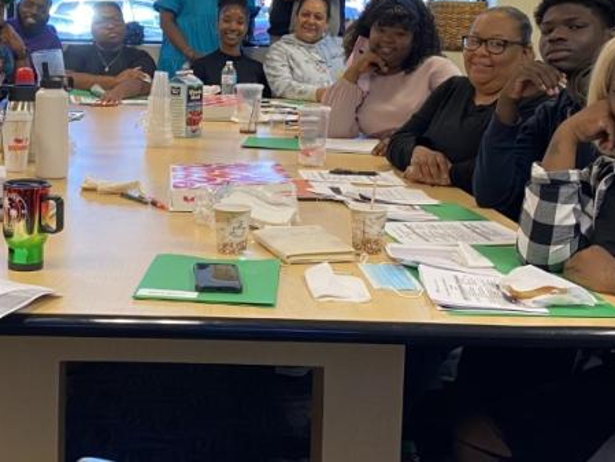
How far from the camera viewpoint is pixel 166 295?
5.36 ft

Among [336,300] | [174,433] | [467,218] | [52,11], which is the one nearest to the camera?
[336,300]

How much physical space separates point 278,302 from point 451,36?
5142 mm

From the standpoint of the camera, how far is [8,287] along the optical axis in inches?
62.9

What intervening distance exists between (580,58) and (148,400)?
1.59 m

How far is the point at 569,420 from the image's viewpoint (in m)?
1.97

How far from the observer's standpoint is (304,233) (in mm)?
2039

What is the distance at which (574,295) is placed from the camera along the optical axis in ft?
5.81

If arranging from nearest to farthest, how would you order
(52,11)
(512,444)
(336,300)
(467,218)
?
(336,300) → (512,444) → (467,218) → (52,11)

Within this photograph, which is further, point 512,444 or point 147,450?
point 147,450

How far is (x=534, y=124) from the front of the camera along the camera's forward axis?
2519mm

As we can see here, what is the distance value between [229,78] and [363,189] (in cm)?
221

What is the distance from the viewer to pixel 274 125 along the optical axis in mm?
3798

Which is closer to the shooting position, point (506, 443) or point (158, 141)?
point (506, 443)

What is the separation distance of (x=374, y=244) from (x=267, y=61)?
311 cm

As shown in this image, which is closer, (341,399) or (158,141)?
(341,399)

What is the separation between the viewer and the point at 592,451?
6.41 feet

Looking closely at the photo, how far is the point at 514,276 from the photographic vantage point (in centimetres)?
182

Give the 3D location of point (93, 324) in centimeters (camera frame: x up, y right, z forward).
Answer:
(-14, -32, 151)

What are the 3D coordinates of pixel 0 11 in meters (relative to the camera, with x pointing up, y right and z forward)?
(0.95, -1.33, 4.15)

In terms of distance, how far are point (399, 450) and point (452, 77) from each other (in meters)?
1.46

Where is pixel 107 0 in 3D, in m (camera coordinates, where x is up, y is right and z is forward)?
(1.55, -1.34, 6.55)

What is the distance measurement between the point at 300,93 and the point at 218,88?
0.43 m
